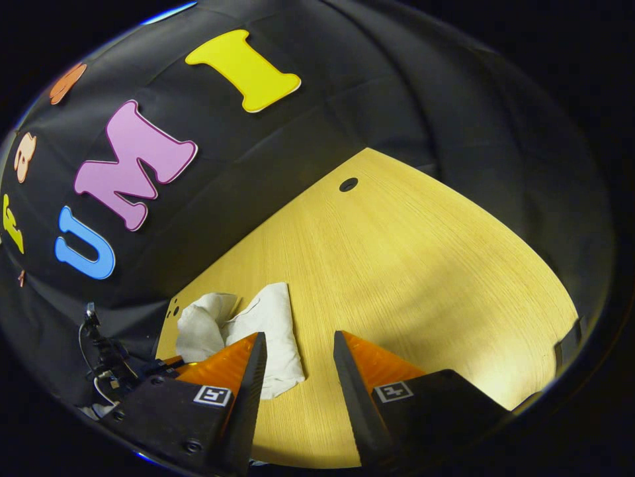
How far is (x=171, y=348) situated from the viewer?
52.4 cm

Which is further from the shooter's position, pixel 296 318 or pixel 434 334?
pixel 296 318

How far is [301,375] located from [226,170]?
542mm

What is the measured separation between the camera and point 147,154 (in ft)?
1.190

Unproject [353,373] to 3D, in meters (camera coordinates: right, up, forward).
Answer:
(0.021, -0.078, 0.087)

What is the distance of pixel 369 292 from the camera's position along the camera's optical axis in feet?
0.922

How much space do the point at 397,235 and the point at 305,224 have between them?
0.825 ft

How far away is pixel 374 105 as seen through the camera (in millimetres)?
483

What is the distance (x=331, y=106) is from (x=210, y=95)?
0.315 m

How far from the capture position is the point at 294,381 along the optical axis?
23.2 centimetres

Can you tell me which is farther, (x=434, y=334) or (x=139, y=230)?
(x=139, y=230)

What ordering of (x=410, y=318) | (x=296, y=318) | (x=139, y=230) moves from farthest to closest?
(x=139, y=230) → (x=296, y=318) → (x=410, y=318)

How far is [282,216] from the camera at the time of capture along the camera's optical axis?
0.614 m

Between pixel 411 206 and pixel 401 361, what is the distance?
11.72 inches

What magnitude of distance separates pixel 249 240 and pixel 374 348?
0.603m

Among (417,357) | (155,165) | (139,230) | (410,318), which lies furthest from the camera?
(139,230)

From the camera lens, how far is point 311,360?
0.825ft

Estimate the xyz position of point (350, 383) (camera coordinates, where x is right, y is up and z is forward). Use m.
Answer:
(0.019, -0.081, 0.082)

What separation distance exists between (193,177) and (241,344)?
517 millimetres

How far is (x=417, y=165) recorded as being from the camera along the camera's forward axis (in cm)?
60.1

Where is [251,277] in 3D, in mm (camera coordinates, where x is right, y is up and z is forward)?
(-163, -111, 497)

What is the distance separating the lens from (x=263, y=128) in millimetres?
457

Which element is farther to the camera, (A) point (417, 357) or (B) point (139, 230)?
(B) point (139, 230)
